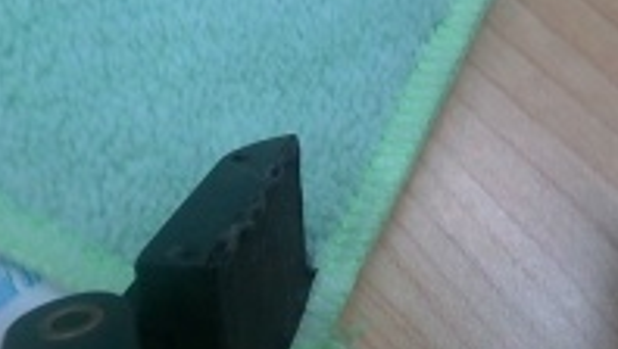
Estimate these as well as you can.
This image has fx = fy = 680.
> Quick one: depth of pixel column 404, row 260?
4.6 in.
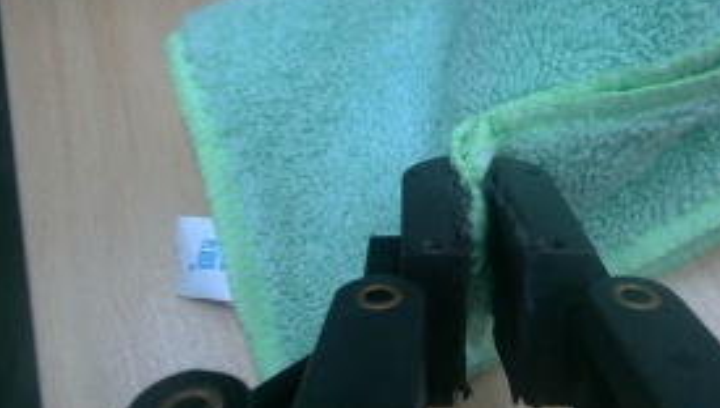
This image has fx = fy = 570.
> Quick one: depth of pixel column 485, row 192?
3.6 in.
